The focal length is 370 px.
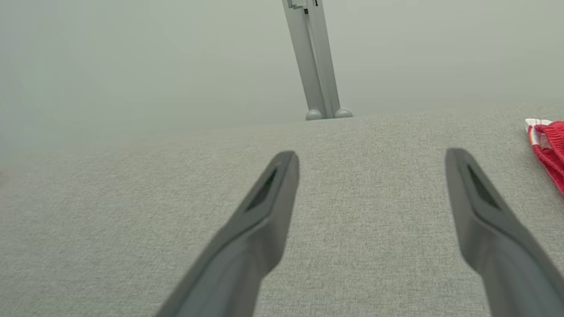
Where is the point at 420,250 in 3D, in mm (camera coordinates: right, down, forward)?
(107, 72, 279)

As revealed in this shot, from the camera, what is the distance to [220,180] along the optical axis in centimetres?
43.2

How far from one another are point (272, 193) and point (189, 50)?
0.802 meters

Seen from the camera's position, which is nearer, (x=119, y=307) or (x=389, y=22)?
(x=119, y=307)

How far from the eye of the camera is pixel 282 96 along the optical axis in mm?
839

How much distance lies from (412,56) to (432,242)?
0.512 m

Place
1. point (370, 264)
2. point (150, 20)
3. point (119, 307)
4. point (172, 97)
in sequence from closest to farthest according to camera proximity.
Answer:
point (370, 264)
point (119, 307)
point (150, 20)
point (172, 97)

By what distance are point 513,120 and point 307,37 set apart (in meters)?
0.461

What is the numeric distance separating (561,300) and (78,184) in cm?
53.5

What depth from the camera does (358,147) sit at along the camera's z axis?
1.392ft

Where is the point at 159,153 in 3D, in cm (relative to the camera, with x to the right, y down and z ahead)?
(-15.7, -0.8, 53.6)

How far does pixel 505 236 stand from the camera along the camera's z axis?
7.3 centimetres

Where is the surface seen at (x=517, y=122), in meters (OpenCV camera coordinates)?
(0.275, -0.041, 0.391)

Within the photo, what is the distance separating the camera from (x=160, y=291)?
1.058ft

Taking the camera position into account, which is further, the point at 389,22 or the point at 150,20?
the point at 150,20

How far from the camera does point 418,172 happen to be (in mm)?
356

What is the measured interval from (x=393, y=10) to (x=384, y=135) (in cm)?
34.3

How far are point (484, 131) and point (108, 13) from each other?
0.788 metres

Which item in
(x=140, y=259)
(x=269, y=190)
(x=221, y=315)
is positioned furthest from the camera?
(x=140, y=259)

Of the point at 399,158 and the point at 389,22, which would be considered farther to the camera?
the point at 389,22

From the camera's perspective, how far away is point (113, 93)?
952mm

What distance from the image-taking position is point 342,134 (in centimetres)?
46.3

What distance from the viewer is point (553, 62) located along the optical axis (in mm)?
618
